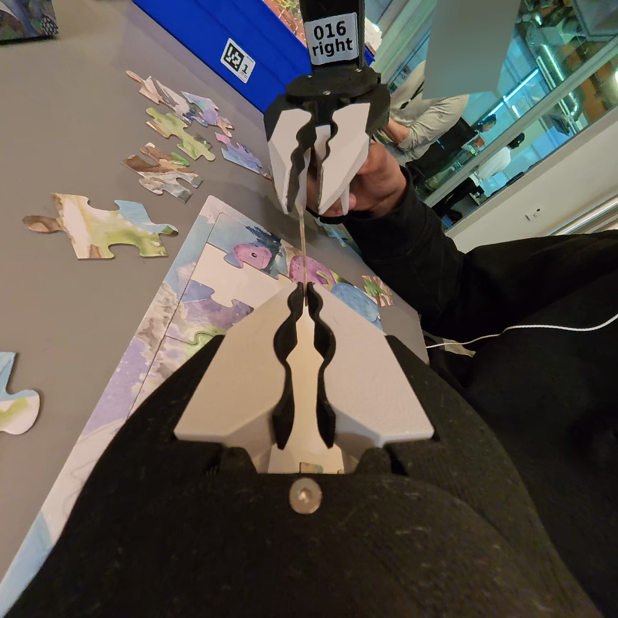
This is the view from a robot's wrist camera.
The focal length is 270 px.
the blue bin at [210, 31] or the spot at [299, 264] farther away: The blue bin at [210, 31].
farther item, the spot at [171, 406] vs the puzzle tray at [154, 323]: The puzzle tray at [154, 323].
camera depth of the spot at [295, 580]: 4.1 cm.
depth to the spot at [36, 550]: 8.8 cm.
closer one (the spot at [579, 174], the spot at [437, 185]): The spot at [579, 174].
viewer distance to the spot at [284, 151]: 17.3 cm.
